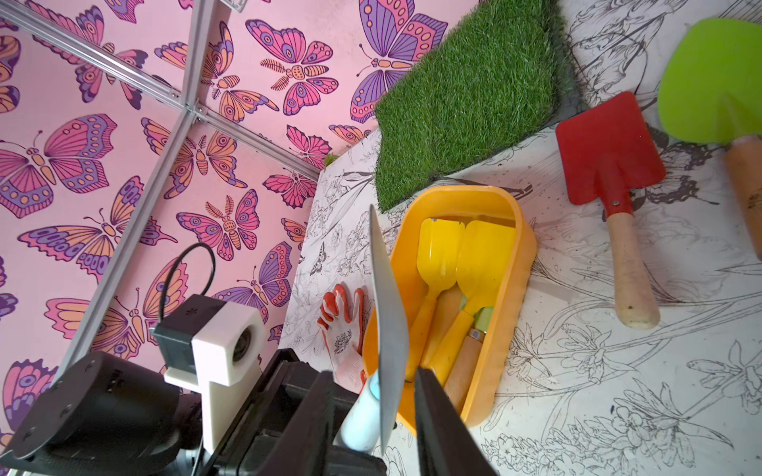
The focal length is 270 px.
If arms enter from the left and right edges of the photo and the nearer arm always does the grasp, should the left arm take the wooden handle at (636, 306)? No.
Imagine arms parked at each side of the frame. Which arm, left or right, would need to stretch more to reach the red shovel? Left.
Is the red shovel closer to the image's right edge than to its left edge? Yes.
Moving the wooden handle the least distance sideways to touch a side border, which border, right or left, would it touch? Right.
